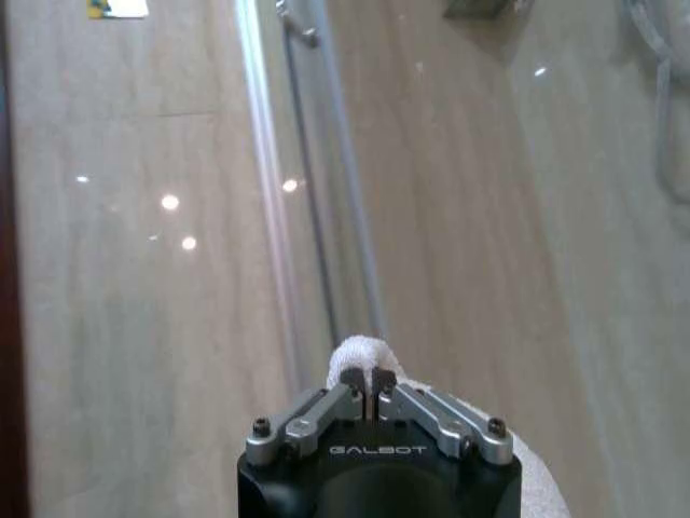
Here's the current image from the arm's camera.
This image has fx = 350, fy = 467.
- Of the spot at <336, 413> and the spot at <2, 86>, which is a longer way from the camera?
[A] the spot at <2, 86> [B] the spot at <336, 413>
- A
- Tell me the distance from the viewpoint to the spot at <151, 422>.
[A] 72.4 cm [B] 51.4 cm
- A
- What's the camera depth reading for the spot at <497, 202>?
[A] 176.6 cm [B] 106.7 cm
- B
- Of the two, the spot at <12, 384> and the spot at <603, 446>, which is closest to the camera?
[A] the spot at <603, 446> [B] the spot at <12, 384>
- B
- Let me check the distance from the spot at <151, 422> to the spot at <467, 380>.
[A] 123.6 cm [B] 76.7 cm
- B
